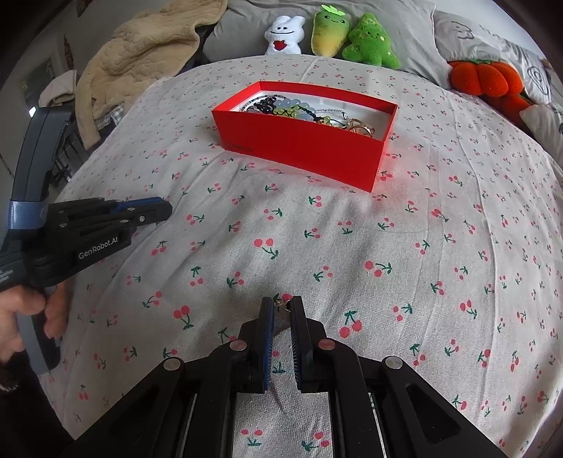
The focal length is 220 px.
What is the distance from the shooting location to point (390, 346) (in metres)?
0.106

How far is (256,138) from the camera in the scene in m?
0.195

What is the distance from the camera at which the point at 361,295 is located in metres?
0.126

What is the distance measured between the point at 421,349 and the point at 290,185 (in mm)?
159

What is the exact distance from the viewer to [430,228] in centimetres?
14.4

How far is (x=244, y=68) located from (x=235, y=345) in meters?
0.533

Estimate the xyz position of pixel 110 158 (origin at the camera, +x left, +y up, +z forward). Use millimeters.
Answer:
(314, 162, 277)

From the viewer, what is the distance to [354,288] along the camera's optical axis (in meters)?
0.129

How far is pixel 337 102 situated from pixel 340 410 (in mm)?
256

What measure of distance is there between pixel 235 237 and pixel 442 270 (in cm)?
15.7

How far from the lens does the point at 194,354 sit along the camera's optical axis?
0.110 metres

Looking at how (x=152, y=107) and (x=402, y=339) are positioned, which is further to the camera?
(x=152, y=107)

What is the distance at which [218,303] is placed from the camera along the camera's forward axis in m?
0.132

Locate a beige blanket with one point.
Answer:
[140, 56]

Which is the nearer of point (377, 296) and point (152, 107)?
point (377, 296)

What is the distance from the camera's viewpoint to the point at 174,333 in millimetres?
118

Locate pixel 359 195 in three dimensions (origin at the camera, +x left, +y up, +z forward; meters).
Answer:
(-0.065, 0.044, 0.171)

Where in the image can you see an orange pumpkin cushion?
[482, 77]

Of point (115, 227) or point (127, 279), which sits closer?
point (115, 227)
